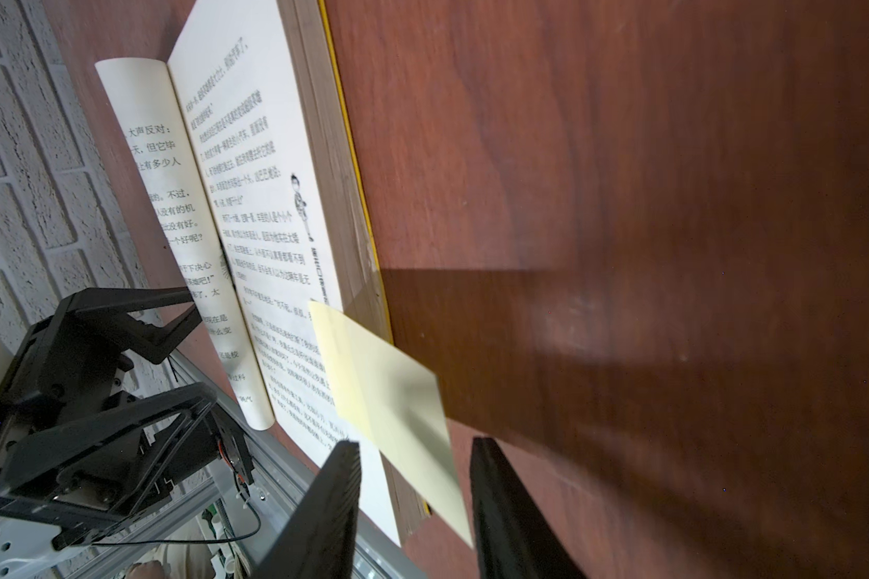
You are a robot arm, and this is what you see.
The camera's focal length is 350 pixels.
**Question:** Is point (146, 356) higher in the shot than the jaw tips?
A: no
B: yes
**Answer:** B

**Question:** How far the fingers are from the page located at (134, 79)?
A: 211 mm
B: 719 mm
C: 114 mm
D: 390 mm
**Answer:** A

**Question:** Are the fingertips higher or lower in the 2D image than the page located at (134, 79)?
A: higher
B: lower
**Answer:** B

